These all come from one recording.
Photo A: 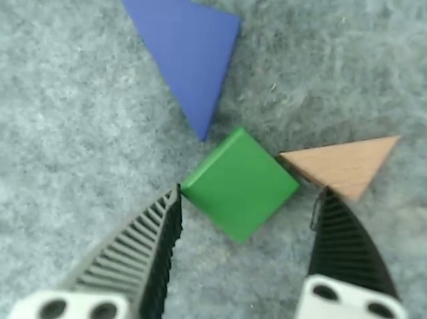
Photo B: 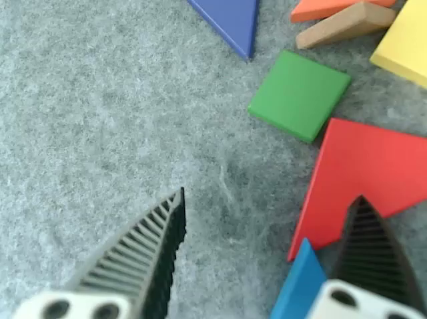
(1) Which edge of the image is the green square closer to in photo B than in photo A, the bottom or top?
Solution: Top
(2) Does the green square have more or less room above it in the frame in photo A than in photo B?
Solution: More
